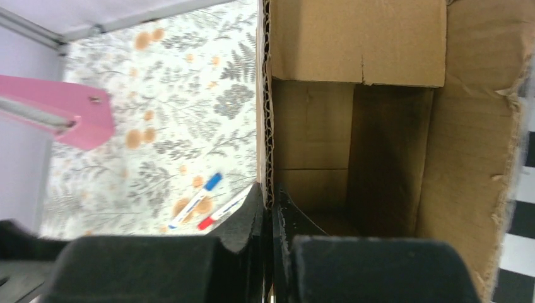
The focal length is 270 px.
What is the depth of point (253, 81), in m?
0.437
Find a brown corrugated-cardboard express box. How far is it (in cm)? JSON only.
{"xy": [388, 156], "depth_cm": 20.7}
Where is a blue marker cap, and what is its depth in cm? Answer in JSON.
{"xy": [212, 182], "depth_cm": 43.7}
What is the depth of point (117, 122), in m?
0.542
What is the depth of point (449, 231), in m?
0.158
